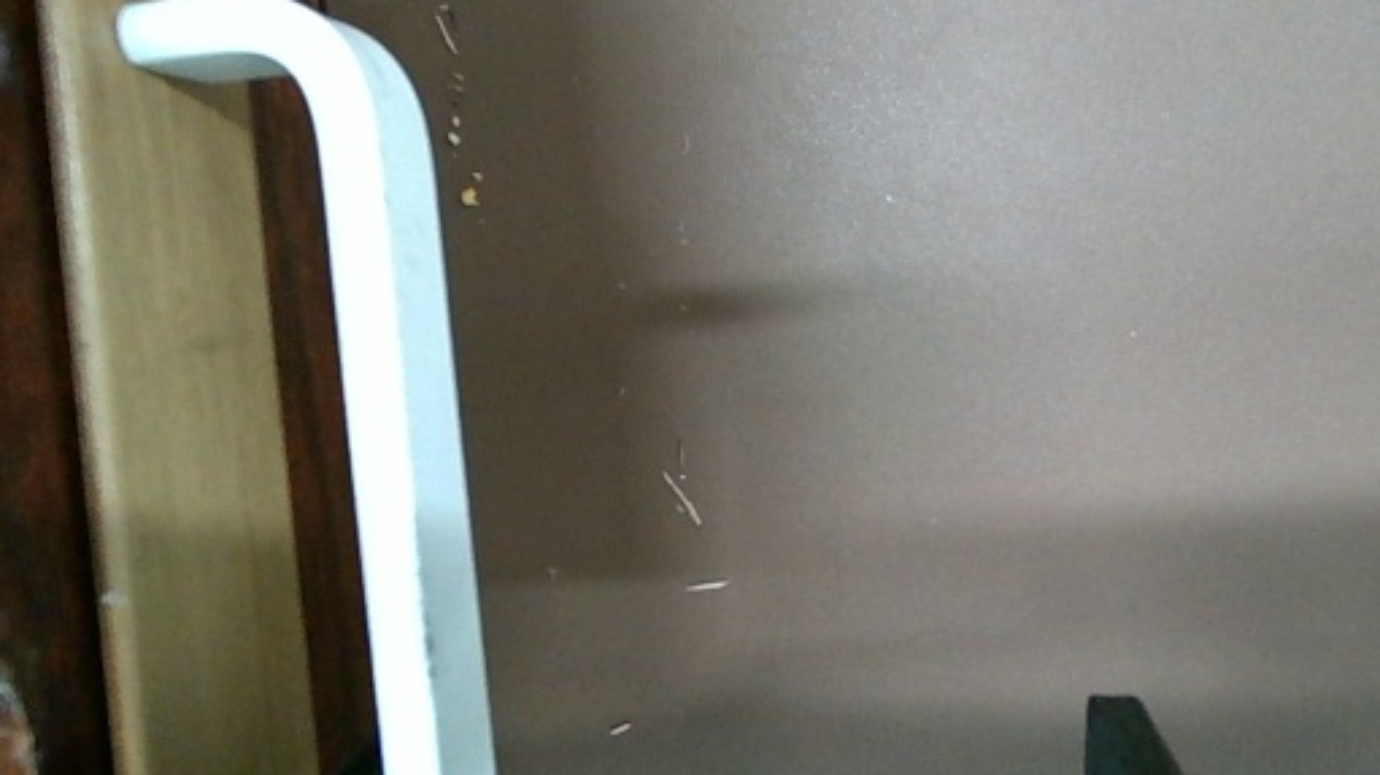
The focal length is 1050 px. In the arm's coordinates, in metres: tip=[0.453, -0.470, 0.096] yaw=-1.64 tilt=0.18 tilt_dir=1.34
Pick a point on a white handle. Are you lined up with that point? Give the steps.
White handle: at (203, 36)
Where the gripper would land: (880, 541)
Error right in the image ≈ -0.059 m
Error up in the image ≈ 0.101 m
Image right, in the arm's axes = (cos(yaw), sin(yaw)) = (cos(-1.64), sin(-1.64)) = (-0.069, -0.998)
Image up, in the arm's axes = (-sin(yaw), cos(yaw)) = (0.998, -0.069)
Move = error right × image right + error up × image up = -0.059 × (-0.069, -0.998) + 0.101 × (0.998, -0.069) = (0.105, 0.052) m
Target = tip + move = (0.453, -0.470) + (0.105, 0.052) = (0.558, -0.418) m
Distance to move = √(0.105² + 0.052²) = 0.117 m
Lined up (within 0.02 m)? 0.117 ≥ 0.02, so no
